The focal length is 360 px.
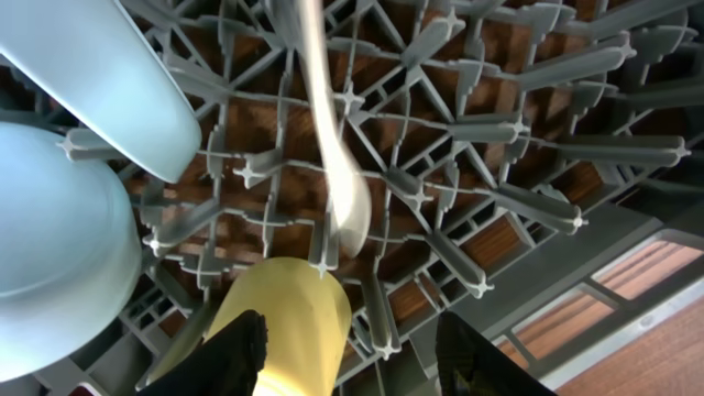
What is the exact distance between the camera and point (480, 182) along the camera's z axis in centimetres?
24.0

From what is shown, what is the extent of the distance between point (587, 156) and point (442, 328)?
0.594 ft

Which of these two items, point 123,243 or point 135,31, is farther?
point 123,243

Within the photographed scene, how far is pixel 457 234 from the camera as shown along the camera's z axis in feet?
0.800

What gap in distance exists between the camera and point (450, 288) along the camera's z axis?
25.1 centimetres

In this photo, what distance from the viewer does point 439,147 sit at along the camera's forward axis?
9.22 inches

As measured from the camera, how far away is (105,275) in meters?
0.158

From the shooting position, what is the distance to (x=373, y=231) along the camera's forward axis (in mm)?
240

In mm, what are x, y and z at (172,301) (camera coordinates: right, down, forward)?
(-121, 72, 243)

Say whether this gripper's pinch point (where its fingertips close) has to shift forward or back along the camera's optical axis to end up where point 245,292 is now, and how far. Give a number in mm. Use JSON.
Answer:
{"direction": "forward", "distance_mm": 87}

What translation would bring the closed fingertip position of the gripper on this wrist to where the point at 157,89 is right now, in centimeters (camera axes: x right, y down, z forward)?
(-5.1, -6.4, 0.0)

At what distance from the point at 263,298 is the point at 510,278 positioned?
163mm

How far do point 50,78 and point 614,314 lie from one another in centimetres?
22.7

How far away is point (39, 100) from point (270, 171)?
16.6cm

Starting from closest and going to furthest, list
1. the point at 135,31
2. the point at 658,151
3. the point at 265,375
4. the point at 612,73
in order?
the point at 135,31
the point at 265,375
the point at 658,151
the point at 612,73

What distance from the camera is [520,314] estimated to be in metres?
0.207

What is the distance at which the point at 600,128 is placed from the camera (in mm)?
240

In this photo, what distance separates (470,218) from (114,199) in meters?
0.208

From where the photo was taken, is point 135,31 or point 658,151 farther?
point 658,151

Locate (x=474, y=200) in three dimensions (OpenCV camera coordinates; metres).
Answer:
(0.085, 0.002, 0.240)

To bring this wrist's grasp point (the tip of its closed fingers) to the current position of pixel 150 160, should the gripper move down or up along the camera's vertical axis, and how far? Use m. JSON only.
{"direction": "up", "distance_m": 0.046}

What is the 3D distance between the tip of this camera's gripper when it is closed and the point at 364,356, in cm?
17.9

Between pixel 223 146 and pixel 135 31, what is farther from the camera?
pixel 223 146

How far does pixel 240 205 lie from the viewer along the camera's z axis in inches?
9.46

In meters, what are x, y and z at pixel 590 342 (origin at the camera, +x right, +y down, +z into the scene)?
(0.114, 0.069, 0.167)

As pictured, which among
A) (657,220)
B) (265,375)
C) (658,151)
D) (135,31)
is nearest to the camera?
(135,31)

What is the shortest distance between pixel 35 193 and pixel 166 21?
119 millimetres
